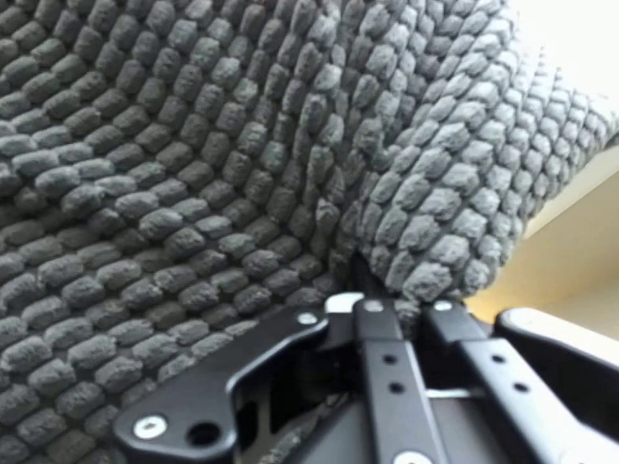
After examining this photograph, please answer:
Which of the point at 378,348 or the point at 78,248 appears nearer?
the point at 378,348

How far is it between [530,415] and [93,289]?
5.38 inches

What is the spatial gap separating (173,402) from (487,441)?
0.057m

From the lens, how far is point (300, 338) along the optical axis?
0.367ft

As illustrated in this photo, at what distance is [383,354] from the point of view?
9.8 centimetres

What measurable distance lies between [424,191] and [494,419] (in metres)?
0.078

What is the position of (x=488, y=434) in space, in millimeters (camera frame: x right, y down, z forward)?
(32, 36, 86)

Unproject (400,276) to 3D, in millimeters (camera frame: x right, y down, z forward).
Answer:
(28, 14, 146)

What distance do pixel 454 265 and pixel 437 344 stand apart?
3.0 cm

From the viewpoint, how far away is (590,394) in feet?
0.348

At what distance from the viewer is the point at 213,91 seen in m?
0.179

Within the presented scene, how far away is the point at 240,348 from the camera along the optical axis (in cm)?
10.6

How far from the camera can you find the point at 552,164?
0.532 ft

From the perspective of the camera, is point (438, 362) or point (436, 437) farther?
point (438, 362)

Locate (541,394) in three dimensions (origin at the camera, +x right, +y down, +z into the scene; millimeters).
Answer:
(42, 29, 87)

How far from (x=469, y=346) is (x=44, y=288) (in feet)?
0.447

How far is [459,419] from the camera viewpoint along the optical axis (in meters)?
0.089

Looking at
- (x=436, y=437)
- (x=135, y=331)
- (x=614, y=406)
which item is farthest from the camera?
(x=135, y=331)

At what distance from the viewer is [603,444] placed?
0.242ft

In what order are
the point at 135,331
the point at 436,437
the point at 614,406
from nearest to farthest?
1. the point at 436,437
2. the point at 614,406
3. the point at 135,331

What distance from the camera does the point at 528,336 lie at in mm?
115

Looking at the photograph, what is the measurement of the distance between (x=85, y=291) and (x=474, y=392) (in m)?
0.127
